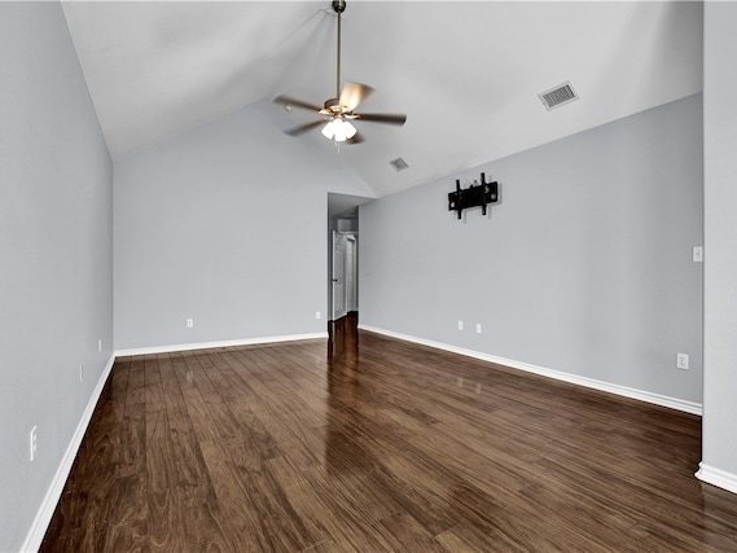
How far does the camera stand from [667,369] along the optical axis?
10.1 ft

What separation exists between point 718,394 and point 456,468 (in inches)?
55.8

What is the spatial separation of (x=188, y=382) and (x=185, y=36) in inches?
117

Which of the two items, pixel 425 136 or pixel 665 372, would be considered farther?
pixel 425 136

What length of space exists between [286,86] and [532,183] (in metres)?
3.48

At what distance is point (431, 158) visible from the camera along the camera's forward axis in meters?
5.06

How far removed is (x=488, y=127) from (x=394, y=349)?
3113 mm

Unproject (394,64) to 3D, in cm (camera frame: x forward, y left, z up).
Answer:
(384, -26, 218)

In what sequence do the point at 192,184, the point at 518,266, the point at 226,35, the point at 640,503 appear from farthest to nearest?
the point at 192,184 → the point at 518,266 → the point at 226,35 → the point at 640,503

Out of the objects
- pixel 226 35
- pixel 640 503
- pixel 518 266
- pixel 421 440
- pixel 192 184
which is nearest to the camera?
pixel 640 503

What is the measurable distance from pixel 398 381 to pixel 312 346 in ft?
6.63

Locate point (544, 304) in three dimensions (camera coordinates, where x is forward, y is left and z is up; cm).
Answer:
(400, -188, -30)

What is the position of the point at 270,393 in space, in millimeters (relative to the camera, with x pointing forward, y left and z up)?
(3361, 889, -1052)

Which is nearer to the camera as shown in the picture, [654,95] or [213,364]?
[654,95]

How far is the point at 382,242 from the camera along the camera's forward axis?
665 centimetres

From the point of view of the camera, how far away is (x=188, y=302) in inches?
201

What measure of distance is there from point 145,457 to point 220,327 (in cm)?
326

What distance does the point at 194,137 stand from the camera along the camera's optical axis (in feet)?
16.9

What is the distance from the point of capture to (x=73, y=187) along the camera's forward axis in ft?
7.51

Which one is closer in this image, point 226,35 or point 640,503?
point 640,503

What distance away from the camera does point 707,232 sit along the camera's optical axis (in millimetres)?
2018

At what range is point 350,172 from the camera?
21.0ft

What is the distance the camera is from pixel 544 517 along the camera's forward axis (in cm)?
170
